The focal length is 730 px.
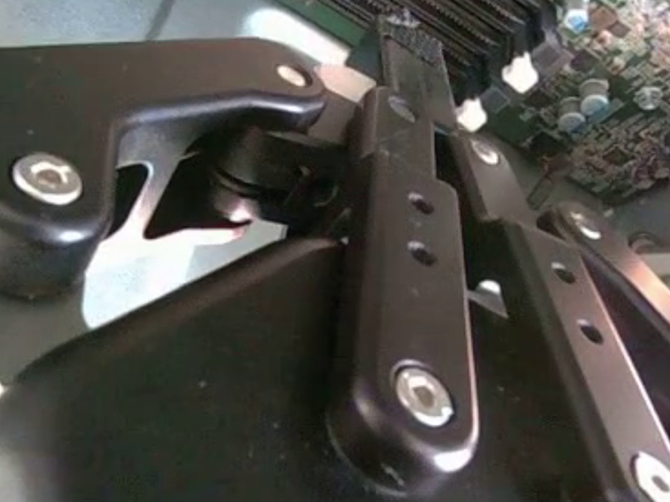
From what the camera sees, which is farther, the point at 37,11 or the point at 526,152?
the point at 526,152

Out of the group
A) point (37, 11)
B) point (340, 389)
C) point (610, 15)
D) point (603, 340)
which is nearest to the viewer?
point (340, 389)

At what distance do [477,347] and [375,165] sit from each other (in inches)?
1.05

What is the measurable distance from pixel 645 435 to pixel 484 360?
0.058 ft

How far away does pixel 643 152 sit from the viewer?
24.1cm

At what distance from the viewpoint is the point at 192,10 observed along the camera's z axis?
198 millimetres

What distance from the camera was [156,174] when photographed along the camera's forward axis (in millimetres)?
94

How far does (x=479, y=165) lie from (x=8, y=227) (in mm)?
72

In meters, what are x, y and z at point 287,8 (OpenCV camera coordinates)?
(-0.014, -0.072, 0.217)

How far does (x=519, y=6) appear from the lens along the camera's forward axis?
203 mm

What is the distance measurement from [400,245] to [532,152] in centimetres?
18.1

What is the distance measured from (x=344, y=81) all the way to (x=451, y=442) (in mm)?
76

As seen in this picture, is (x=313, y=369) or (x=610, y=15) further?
(x=610, y=15)

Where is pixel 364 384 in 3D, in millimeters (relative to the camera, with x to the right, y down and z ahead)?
(2, 11, 61)

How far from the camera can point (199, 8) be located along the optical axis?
0.654 ft

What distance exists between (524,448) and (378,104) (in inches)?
2.33

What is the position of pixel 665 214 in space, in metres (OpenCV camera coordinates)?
(0.109, -0.012, 0.242)

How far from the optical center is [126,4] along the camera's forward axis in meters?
0.186

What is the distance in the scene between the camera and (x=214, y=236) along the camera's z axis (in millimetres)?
107

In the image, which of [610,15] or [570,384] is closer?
[570,384]

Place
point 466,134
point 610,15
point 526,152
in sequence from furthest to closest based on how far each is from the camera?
point 526,152 → point 610,15 → point 466,134

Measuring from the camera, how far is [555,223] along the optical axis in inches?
4.41

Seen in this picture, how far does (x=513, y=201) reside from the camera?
0.361ft
